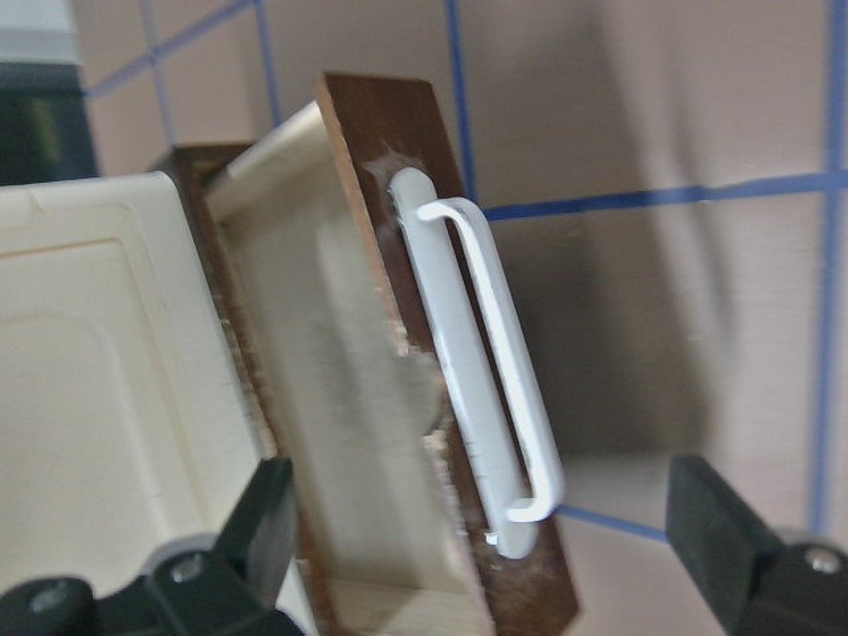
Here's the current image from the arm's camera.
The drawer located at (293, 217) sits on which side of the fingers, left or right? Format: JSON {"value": "left"}
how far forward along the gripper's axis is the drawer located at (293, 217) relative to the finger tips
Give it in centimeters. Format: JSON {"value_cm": 23.1}
